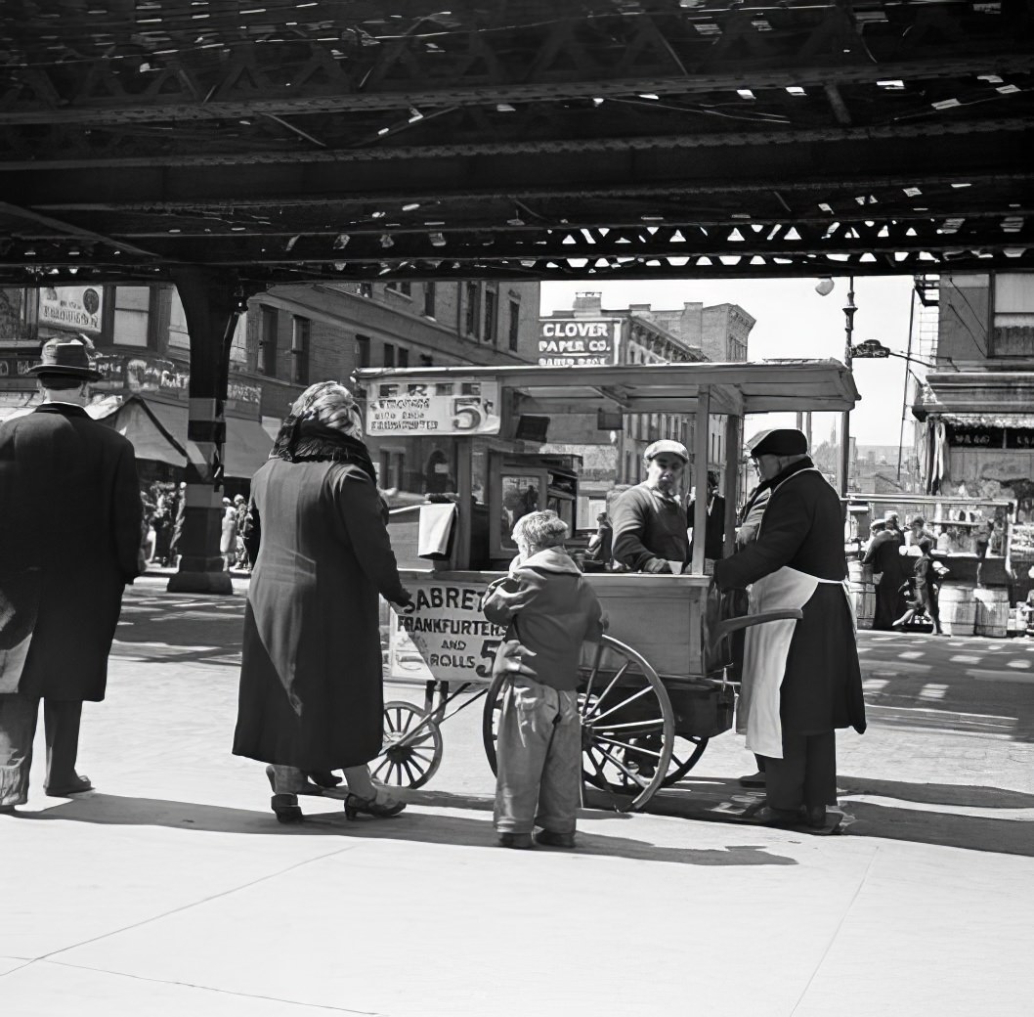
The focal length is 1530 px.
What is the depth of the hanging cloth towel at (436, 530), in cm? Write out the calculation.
Endpoints: (438, 503), (435, 560)
True span ≈ 30.7 cm
Span in pixels = sqrt((438 - 435)^2 + (560 - 503)^2) = 57 px
Depth = focal length * true span / span in pixels = 1530 * 30.7 / 57 = 824.1 cm
